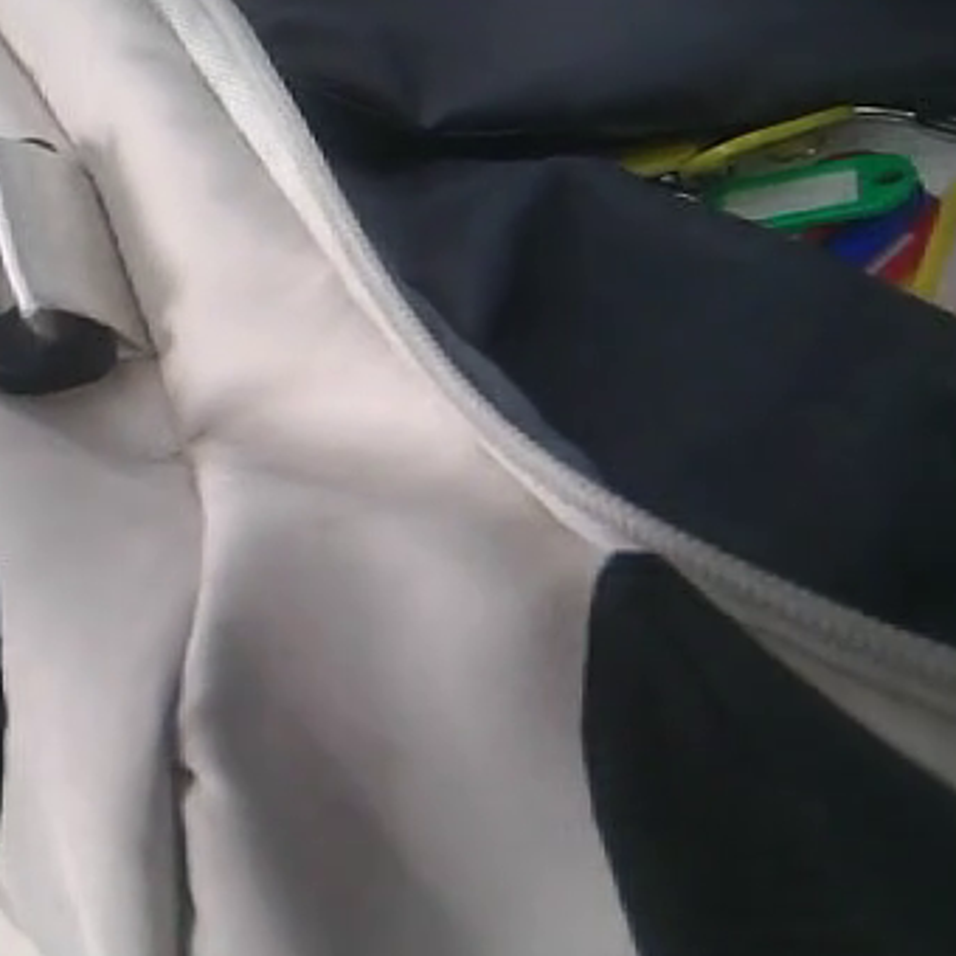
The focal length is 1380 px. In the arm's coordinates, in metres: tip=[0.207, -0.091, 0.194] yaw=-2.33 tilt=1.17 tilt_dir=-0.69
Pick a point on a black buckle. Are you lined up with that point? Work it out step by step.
Black buckle: at (4, 268)
Spot straight below the gripper: (337, 805)
Gap right in the picture ≈ -0.046 m
Gap up in the picture ≈ 0.083 m
Picture right, in the arm's axes = (cos(yaw), sin(yaw)) = (cos(-2.33), sin(-2.33)) = (-0.688, -0.725)
Picture up, in the arm's axes = (-sin(yaw), cos(yaw)) = (0.725, -0.688)
Move = gap right × picture right + gap up × picture up = -0.046 × (-0.688, -0.725) + 0.083 × (0.725, -0.688) = (0.092, -0.024) m
Goal = tip + move = (0.207, -0.091) + (0.092, -0.024) = (0.299, -0.115) m
Distance to move = √(0.092² + (-0.024)²) = 0.095 m
Lined up (within 0.02 m)? 0.095 ≥ 0.02, so no
